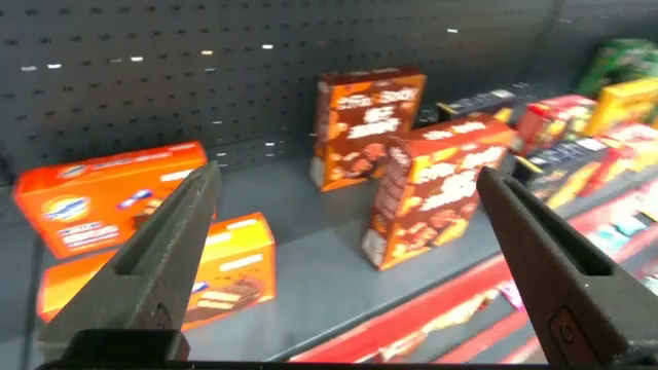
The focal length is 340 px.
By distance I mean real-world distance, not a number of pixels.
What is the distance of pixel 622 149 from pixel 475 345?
0.630 meters

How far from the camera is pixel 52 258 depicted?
390 millimetres

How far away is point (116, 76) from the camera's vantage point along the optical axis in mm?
373

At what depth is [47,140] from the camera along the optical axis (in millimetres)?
380

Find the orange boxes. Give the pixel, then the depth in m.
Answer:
[113, 195], 0.368 m

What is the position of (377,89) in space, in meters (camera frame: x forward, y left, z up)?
(0.441, -0.066, 0.124)

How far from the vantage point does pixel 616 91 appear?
0.688 metres

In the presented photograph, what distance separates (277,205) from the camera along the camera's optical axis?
1.594ft

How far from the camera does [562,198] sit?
545 millimetres

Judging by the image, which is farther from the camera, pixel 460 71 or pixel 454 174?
pixel 460 71

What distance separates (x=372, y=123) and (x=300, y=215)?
0.163 meters

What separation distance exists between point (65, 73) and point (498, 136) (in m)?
0.453

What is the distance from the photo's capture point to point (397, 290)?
40.2 centimetres

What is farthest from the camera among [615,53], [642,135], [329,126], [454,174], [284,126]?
[615,53]

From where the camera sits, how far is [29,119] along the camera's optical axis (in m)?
0.360

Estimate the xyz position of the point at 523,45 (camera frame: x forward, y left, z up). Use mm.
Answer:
(673, -395, 280)

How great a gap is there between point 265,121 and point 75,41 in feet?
0.768

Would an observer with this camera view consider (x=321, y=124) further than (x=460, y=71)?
No
